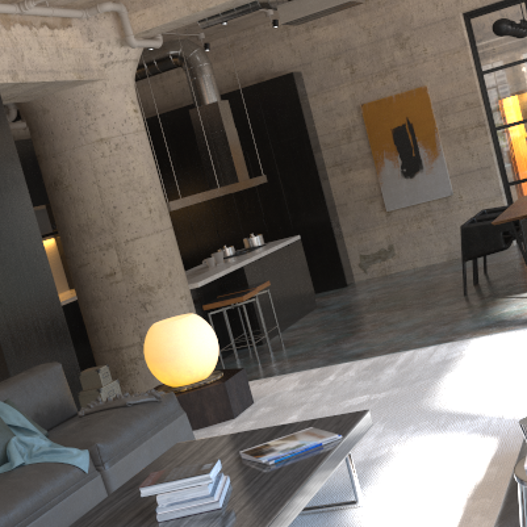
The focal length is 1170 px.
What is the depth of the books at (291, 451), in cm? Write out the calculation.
Edges: (249, 463), (336, 433)
Physical size ≈ 35.3 cm
Apparent size = √((336 - 249)² + (463 - 433)²) = 92 px
Depth = focal length × physical size / apparent size = 1170 × 35.3 / 92 = 448.9 cm
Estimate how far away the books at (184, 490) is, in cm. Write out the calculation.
Edges: (140, 495), (227, 477)
Physical size ≈ 31.4 cm
Apparent size = √((227 - 140)² + (495 - 477)²) = 89 px
Depth = focal length × physical size / apparent size = 1170 × 31.4 / 89 = 412.8 cm
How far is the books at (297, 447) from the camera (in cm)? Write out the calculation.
Edges: (245, 461), (333, 432)
Physical size ≈ 35.8 cm
Apparent size = √((333 - 245)² + (461 - 432)²) = 93 px
Depth = focal length × physical size / apparent size = 1170 × 35.8 / 93 = 450.4 cm
